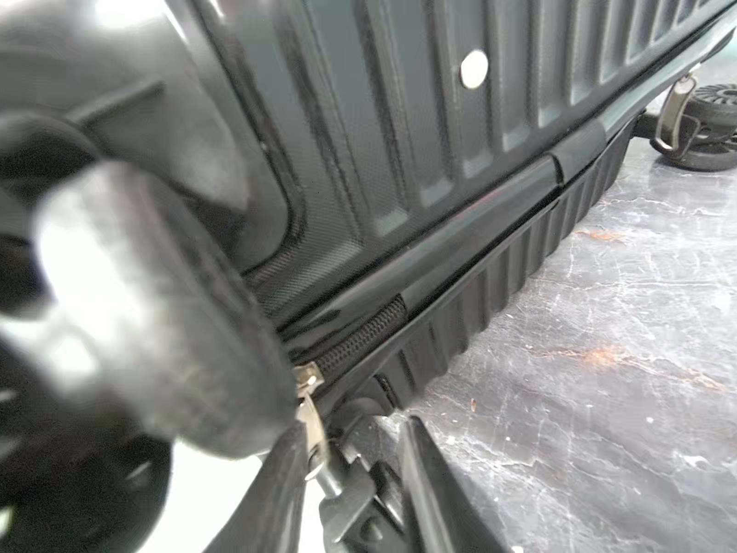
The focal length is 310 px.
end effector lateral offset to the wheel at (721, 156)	right by 28.5 centimeters
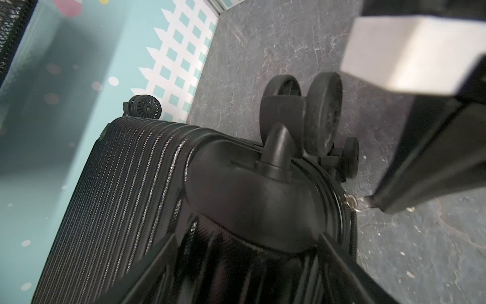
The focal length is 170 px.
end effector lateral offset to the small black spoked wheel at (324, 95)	right by 4.2 centimeters
